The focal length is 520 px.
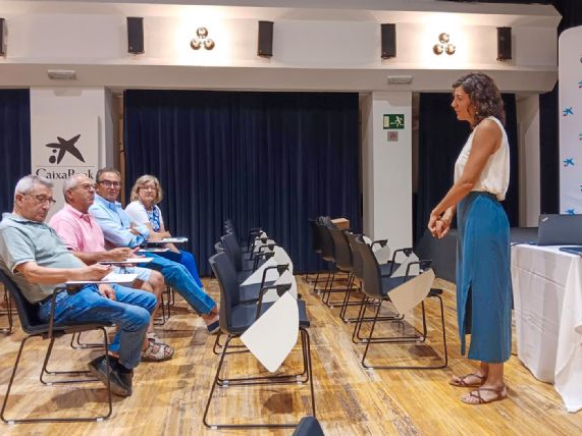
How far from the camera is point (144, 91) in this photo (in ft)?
22.4

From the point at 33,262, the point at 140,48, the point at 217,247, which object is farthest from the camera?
the point at 140,48

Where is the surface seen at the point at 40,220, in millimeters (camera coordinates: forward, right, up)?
(2615, -1240, -12)

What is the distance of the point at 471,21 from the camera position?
20.5ft

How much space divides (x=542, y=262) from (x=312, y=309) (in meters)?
2.55

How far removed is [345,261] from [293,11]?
3053mm

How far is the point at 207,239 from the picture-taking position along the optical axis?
7.06 metres

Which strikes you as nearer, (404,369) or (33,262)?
(33,262)

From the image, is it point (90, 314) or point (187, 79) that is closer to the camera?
point (90, 314)

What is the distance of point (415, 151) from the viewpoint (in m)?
7.69

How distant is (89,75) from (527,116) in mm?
5809

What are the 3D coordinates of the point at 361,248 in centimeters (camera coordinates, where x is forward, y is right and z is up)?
(339, 46, -19)

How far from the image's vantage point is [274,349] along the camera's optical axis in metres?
2.24

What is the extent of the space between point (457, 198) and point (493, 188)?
17cm

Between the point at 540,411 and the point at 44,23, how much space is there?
6027mm

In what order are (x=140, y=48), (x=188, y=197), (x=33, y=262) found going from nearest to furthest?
(x=33, y=262) < (x=140, y=48) < (x=188, y=197)

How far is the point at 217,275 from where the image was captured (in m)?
2.33

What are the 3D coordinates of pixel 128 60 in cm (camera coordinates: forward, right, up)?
(597, -184, 178)

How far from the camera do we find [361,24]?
613cm

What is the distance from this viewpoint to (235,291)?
114 inches

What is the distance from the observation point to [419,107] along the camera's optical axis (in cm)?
723

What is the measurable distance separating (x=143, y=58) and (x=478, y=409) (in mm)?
5130

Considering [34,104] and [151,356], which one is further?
[34,104]
